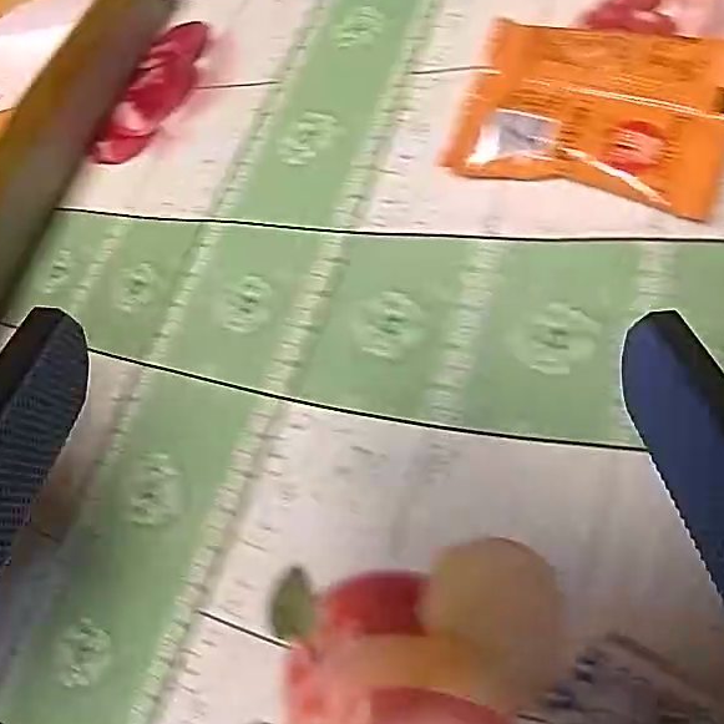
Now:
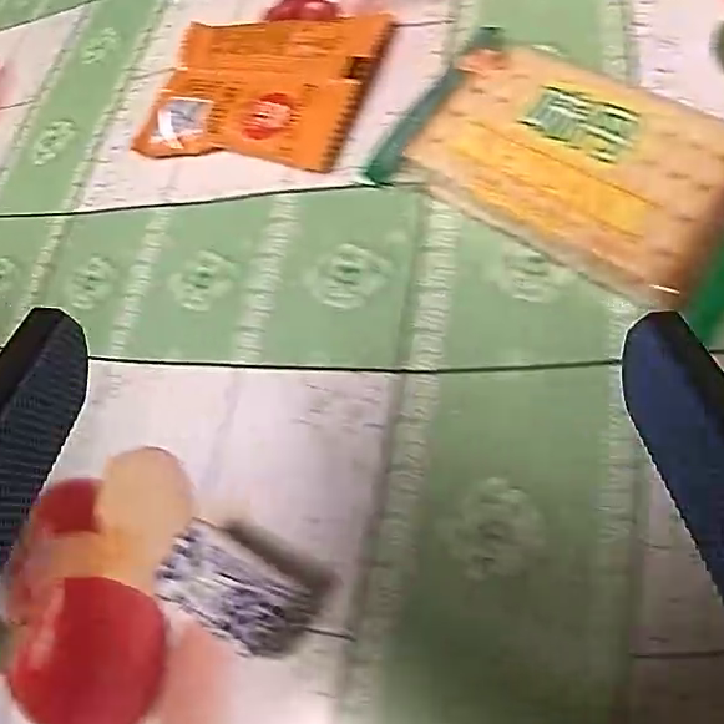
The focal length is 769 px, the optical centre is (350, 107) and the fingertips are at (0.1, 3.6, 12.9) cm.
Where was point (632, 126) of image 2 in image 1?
out of view
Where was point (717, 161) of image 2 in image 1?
out of view
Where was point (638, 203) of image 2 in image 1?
out of view
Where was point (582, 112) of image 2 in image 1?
out of view
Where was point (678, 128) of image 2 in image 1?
out of view
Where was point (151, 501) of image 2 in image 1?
[502, 603]
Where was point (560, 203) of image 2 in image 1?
out of view
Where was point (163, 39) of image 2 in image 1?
[449, 30]
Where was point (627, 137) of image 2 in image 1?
out of view
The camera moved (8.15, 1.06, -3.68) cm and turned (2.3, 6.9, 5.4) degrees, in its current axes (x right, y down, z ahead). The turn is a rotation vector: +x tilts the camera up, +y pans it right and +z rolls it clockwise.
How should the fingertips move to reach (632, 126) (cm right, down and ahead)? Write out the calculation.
Same point in image 1: out of view, so can't triangulate
Estimated depth ≈ 18.0 cm
Right of the camera ≈ 6.9 cm
Down from the camera ≈ 0.5 cm
From the fingertips = (right, down, depth) - fingertips = (6.9, 0.5, 18.0) - (0.1, 3.6, 12.9) = (6.8, -3.1, 5.1) cm
Would the fingertips close on that exact spot? no
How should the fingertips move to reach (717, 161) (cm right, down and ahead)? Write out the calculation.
Same point in image 1: out of view, so can't triangulate
Estimated depth ≈ 16.4 cm
Right of the camera ≈ 8.5 cm
Down from the camera ≈ 1.2 cm
From the fingertips = (right, down, depth) - fingertips = (8.5, 1.2, 16.4) - (0.1, 3.6, 12.9) = (8.4, -2.4, 3.5) cm
Would the fingertips close on that exact spot? no
